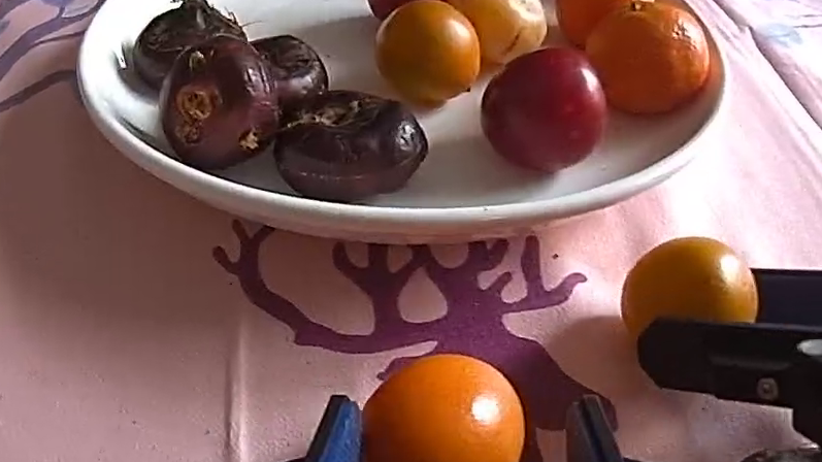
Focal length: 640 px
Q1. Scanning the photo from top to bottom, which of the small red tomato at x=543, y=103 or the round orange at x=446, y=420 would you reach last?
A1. the round orange

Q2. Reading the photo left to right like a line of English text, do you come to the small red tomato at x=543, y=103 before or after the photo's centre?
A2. after

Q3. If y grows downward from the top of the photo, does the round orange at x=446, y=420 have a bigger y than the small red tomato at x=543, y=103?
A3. yes

